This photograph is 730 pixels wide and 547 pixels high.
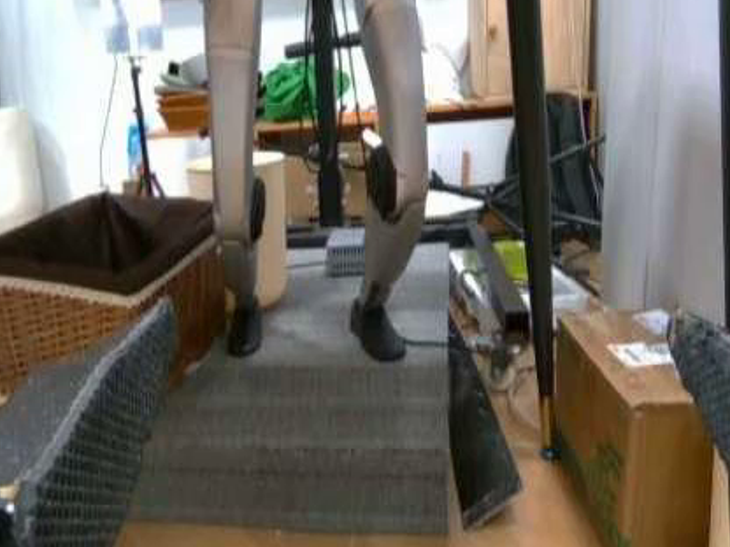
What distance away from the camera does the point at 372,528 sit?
2.917ft

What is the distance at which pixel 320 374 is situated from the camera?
1098 millimetres

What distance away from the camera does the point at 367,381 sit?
41.64 inches

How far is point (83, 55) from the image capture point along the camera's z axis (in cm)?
258.1

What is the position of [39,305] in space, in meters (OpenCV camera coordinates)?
(-0.559, 0.042, 0.963)

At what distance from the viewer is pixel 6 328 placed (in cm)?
98.4

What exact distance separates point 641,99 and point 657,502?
60.6cm

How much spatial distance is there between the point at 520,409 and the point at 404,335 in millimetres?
266

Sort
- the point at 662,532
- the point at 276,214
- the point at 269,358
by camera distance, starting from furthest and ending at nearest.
the point at 276,214 > the point at 269,358 > the point at 662,532

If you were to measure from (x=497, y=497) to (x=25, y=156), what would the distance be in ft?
7.813

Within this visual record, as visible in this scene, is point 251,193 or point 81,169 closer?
point 251,193

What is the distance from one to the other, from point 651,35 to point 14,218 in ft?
8.071

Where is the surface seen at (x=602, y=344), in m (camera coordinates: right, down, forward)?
(0.373, 0.083, 0.886)

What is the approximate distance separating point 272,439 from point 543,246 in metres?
0.495

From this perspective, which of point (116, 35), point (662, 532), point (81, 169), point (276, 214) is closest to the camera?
point (662, 532)

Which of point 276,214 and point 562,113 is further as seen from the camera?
point 562,113

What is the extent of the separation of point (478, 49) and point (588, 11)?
1.353 ft

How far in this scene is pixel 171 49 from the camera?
8.236 feet

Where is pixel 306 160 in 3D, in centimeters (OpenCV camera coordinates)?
(-21.8, -31.5, 211.9)

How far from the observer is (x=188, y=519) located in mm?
942

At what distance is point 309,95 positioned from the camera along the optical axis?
2201 mm

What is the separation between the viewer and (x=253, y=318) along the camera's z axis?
122.5cm

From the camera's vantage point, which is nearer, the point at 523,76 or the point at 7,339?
the point at 523,76
